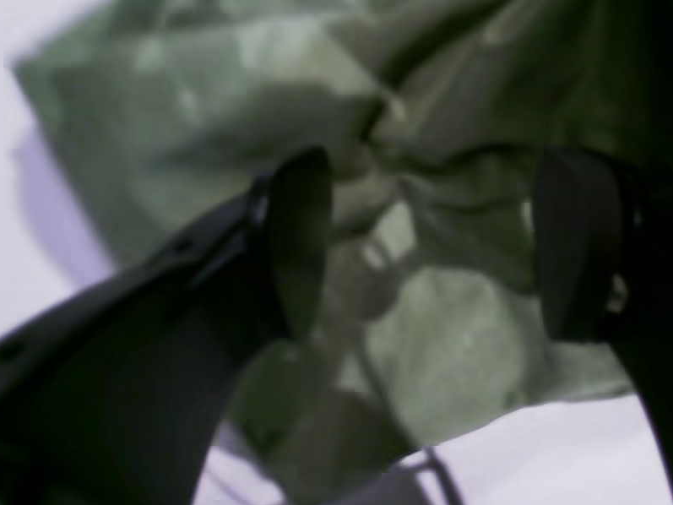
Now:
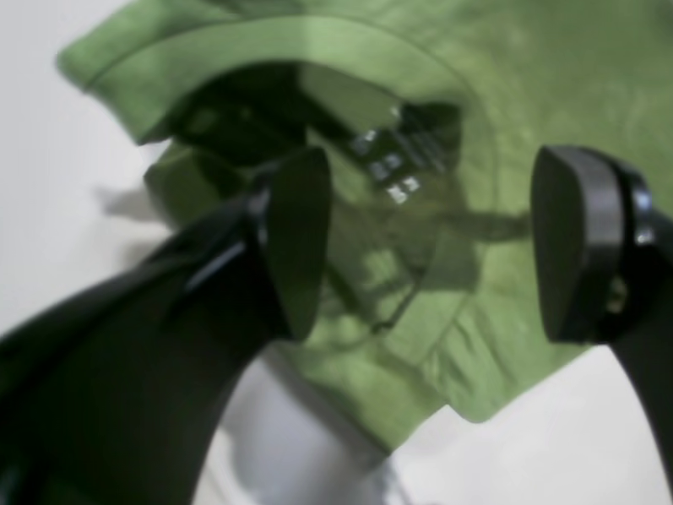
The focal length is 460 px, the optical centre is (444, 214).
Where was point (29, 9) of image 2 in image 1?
out of view
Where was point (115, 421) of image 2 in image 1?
on the gripper
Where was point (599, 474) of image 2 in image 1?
out of view
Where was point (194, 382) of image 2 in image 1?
on the gripper
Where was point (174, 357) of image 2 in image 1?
on the gripper
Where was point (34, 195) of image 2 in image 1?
out of view
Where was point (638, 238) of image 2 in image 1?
on the gripper
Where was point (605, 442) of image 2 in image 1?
out of view
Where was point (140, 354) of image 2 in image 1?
on the gripper
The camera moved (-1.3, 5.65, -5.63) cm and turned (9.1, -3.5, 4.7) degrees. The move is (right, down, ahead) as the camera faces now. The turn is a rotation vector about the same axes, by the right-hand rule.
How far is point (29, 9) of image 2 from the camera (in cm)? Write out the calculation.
Match in image 1: out of view, so can't triangulate
Estimated depth ≈ 19.7 cm
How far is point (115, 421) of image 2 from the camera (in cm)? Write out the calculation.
Match in image 1: it moves with the camera, so can't triangulate
Estimated depth ≈ 5.7 cm
